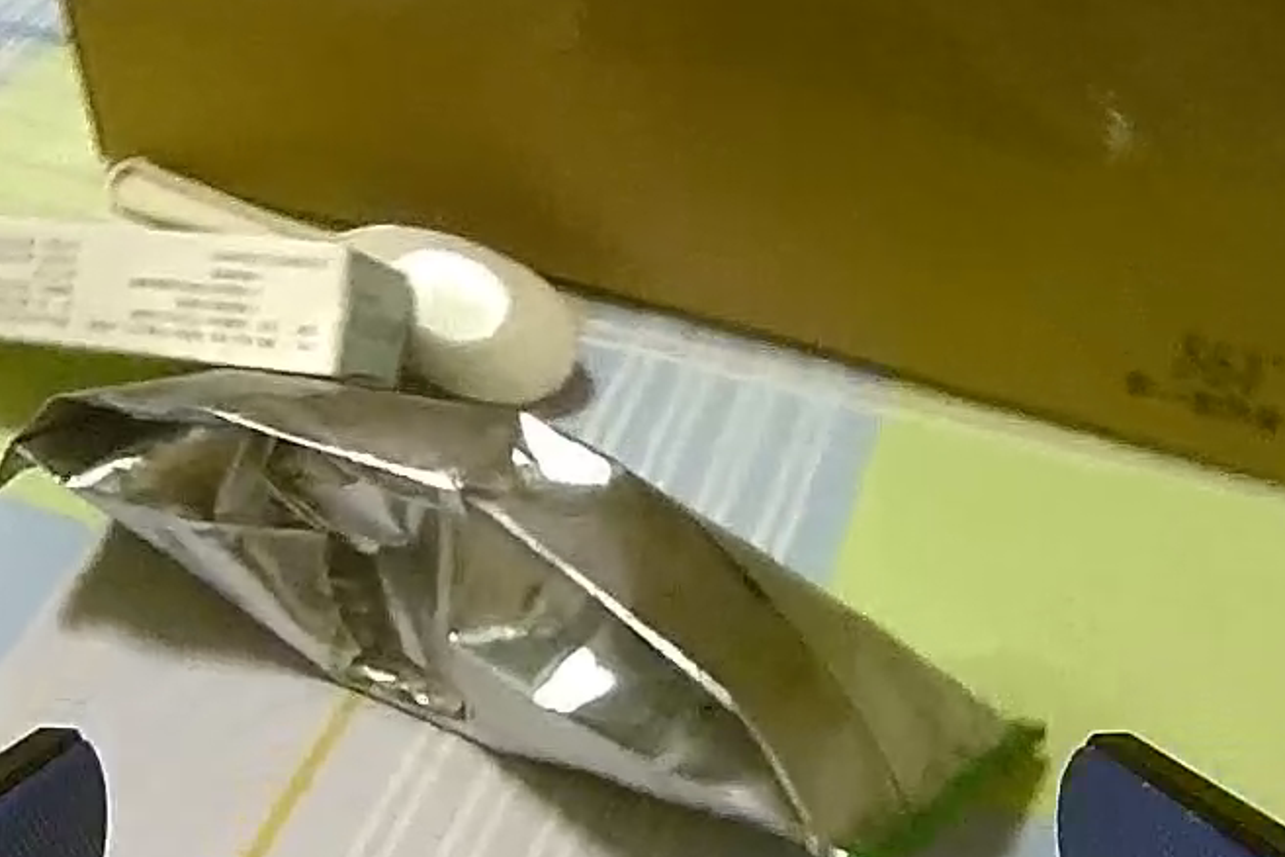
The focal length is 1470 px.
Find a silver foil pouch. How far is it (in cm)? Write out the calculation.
Pixel: (462, 562)
Edge pixels: (75, 394), (980, 785)
Size in pixels = sqrt((980 - 75)^2 + (785 - 394)^2) = 986 px
Physical size ≈ 17.5 cm
Distance from the camera = focal length * physical size / size in pixels = 1470 * 17.5 / 986 = 26.1 cm
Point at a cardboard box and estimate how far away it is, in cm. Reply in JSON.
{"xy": [994, 6], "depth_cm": 26.7}
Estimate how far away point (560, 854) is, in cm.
24.8
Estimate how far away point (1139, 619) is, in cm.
28.7
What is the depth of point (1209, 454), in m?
0.316
